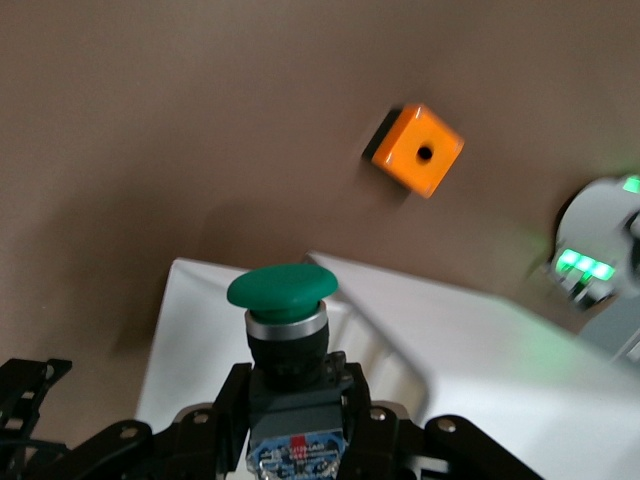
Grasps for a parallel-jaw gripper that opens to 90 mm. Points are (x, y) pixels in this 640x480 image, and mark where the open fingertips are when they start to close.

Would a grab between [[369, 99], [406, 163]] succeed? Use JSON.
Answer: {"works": false, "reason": "finger_hits_object"}

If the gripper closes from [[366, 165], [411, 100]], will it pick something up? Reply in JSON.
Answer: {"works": true}

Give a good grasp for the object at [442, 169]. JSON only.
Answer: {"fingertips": [[373, 171], [410, 100]]}

